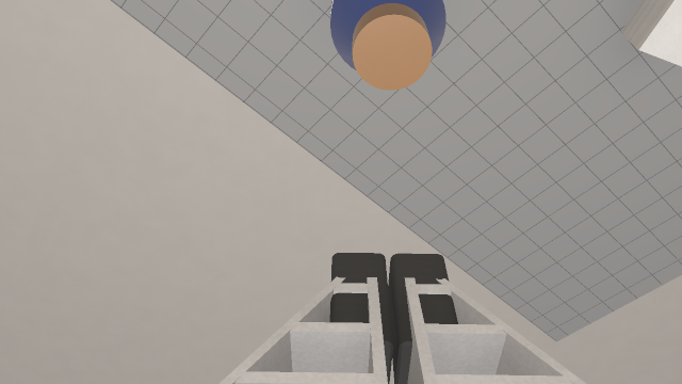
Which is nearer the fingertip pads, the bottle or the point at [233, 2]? the bottle
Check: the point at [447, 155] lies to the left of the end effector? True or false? false
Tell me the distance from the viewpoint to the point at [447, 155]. 0.350 metres
